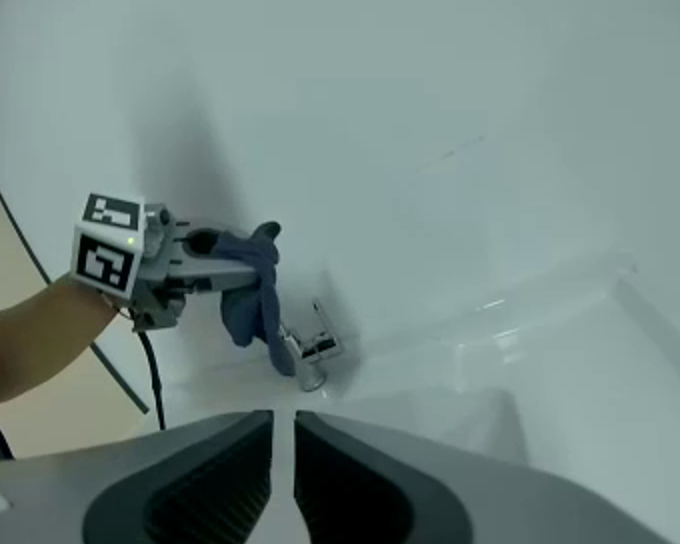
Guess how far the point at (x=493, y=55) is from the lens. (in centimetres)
32.0 centimetres
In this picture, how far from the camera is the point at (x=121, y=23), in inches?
15.7 inches
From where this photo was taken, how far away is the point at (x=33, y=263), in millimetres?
768 millimetres
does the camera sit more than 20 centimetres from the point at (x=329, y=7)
yes
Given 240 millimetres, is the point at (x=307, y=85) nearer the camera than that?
no
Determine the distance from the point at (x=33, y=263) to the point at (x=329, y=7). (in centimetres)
124.1 centimetres
